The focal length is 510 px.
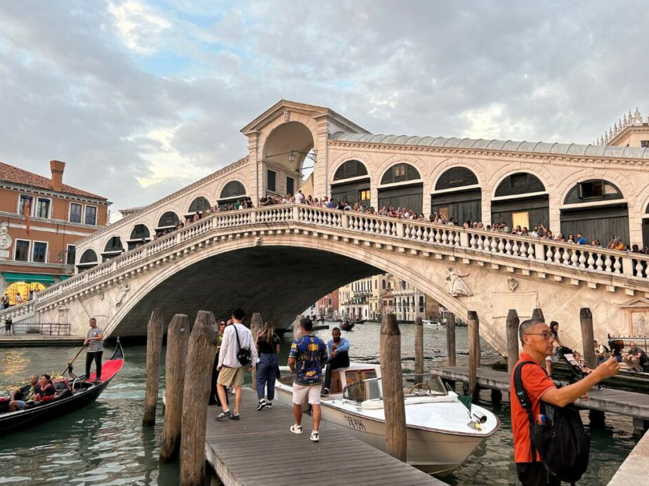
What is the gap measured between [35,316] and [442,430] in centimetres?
2456

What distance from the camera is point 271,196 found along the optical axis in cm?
2535

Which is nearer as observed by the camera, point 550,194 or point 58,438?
point 58,438

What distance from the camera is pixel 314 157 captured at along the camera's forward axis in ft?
75.8

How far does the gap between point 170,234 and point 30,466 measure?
604 inches

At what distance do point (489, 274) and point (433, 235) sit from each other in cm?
211

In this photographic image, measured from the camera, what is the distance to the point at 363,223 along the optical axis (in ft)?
56.1

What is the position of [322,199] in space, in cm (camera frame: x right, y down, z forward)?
(-7, -184, 2149)

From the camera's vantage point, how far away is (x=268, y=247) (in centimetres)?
2010

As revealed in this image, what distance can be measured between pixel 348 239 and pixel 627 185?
28.6 feet

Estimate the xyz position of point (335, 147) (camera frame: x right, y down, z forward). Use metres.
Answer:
(0.49, -4.11, 22.11)

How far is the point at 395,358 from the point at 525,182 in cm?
1296

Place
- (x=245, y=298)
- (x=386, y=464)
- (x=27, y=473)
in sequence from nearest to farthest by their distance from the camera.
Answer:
1. (x=386, y=464)
2. (x=27, y=473)
3. (x=245, y=298)

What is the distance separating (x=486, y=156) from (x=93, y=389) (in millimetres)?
14315

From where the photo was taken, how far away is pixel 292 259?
22829mm

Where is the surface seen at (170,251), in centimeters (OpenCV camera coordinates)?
(-645, 36, 2148)

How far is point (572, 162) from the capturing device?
1652cm

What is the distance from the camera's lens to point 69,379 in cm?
1119

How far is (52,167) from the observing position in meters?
32.1

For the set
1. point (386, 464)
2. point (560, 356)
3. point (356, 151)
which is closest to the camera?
point (386, 464)

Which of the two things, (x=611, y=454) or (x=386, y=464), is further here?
(x=611, y=454)

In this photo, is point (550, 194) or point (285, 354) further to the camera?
point (285, 354)

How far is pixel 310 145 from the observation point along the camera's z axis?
89.0 feet
